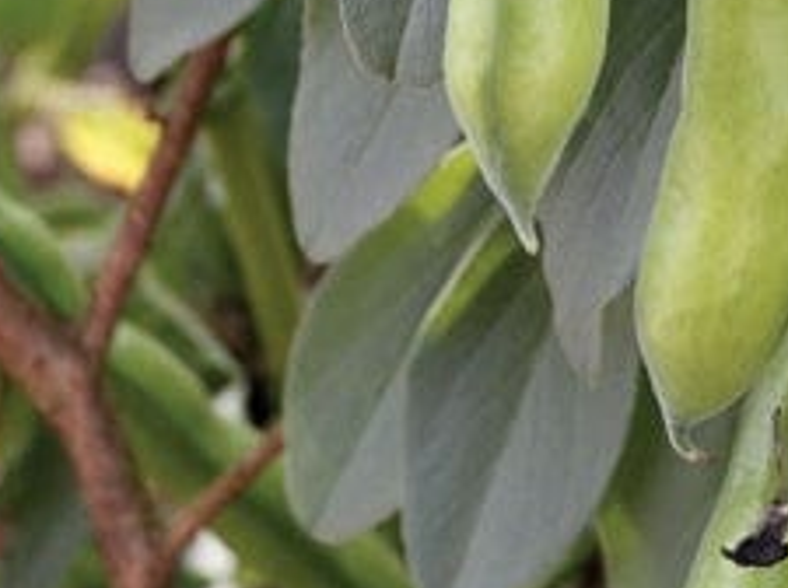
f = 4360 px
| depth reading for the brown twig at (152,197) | 80.0 cm |
